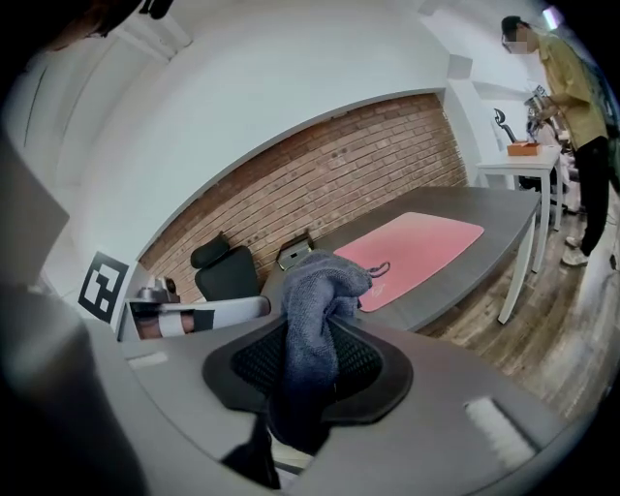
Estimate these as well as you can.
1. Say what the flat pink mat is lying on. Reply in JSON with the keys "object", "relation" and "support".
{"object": "pink mat", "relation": "on", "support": "grey table"}
2. Depth reading at the dark blue cloth at pixel (316, 290)? Round it.
10 cm
3. Next, the distance between the dark blue cloth at pixel (316, 290) and pixel (201, 122). Round it.
117 cm
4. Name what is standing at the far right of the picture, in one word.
person
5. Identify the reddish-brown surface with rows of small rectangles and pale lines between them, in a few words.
a brick wall
6. Which of pixel (313, 168) or pixel (303, 290) is the shorter distance from the camera?
Pixel (303, 290)
7. Pixel (228, 308) and pixel (203, 175): which is further from the camera?
Pixel (203, 175)
